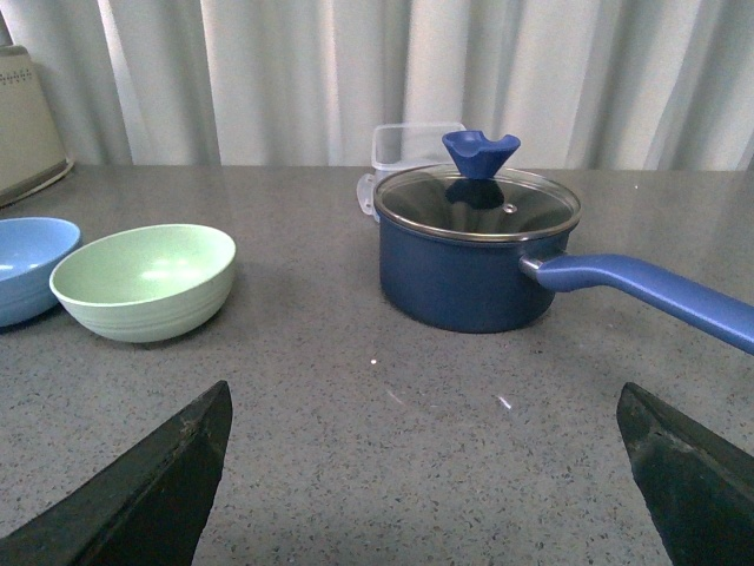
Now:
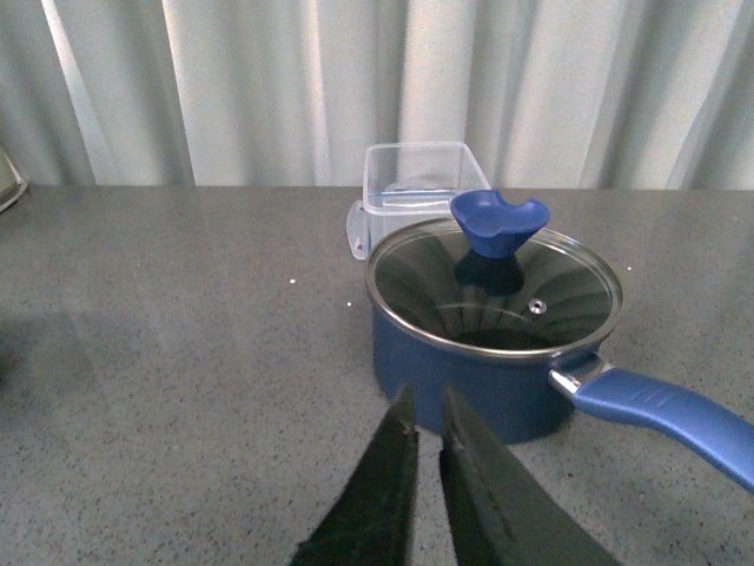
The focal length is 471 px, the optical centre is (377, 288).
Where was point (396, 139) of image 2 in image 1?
[401, 121]
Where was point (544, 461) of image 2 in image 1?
[519, 343]
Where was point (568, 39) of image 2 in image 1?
[551, 33]
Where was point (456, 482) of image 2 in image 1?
on the gripper
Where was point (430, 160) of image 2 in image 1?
[431, 141]
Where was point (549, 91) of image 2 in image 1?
[536, 79]
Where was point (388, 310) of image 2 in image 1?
[391, 214]
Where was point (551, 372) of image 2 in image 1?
[522, 258]
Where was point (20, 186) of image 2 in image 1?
[67, 165]
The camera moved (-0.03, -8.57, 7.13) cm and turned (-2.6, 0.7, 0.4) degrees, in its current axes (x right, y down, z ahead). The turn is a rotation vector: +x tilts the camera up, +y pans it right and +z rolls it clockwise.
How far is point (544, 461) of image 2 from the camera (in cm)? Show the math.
In image 1: (519, 343)
Lens distortion: small
Corrected for the turn = (519, 343) rotated by (2.6, -0.7, -0.4) degrees = (512, 320)
Shift in y = 320 - 461 = -141 px
Pixels from centre = 320 - 288 = 32 px
Depth = (focal length * move down - pixels from centre * move ahead) / shift = (471 * (-8.57) - 32 * 7.13) / (-141) = (-4036.47 - 228.16) / (-141) = -4264.63 / (-141) = 30.2 cm
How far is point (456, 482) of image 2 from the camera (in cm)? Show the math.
In image 1: it moves with the camera, so can't triangulate
Depth ≈ 8.4 cm
